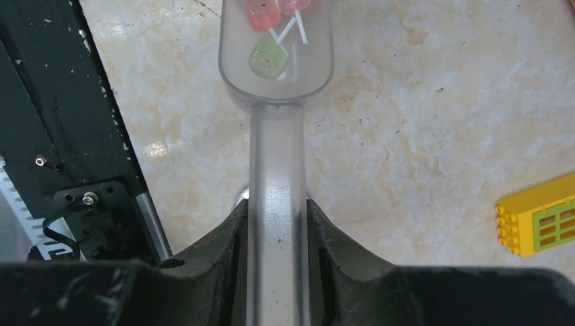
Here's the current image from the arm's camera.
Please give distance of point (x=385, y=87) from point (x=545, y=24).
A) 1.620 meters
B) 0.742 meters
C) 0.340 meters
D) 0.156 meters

D) 0.156 meters

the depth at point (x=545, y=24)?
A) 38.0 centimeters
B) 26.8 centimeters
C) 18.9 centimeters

B) 26.8 centimeters

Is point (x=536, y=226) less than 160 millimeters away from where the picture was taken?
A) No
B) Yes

A) No

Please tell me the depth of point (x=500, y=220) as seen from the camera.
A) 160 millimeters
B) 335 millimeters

B) 335 millimeters

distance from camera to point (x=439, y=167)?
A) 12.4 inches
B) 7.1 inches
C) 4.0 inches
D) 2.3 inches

A) 12.4 inches

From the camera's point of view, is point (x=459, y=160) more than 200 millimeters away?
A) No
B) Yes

B) Yes

